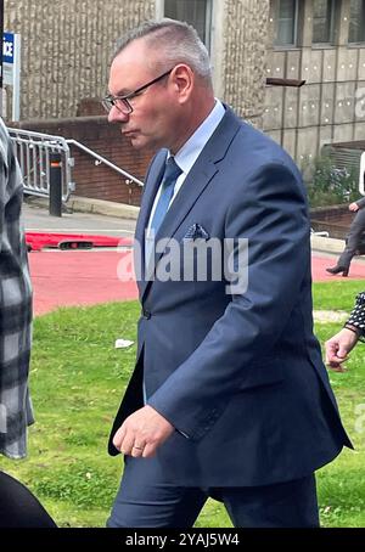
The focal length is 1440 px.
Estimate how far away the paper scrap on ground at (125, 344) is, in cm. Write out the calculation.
Endpoints: (114, 343), (133, 343)
Real span ≈ 13.6 cm
Apparent span = 133 - 114 = 19 px
Depth = focal length * real span / apparent span = 1440 * 13.6 / 19 = 1030.7 cm
